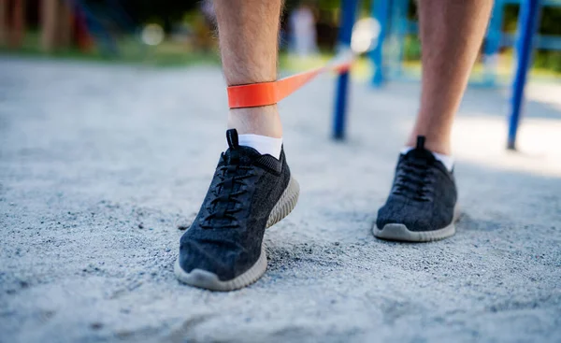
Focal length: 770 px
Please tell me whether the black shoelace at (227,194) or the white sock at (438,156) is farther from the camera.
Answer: The white sock.
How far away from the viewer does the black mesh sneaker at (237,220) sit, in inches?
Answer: 39.4 in.
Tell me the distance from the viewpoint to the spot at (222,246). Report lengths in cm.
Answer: 97.6 cm.
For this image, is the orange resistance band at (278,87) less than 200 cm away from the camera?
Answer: Yes.
